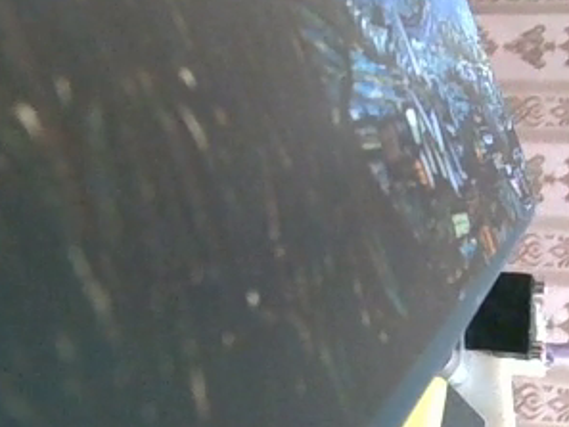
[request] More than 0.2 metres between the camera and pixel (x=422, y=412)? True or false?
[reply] False.
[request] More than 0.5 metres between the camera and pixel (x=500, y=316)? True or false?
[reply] False.
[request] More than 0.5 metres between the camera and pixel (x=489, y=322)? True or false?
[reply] False.
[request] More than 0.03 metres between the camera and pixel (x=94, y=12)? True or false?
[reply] True.
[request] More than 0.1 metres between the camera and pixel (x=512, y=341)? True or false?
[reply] True.
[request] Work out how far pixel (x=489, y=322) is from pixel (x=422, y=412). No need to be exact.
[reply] 9 centimetres.
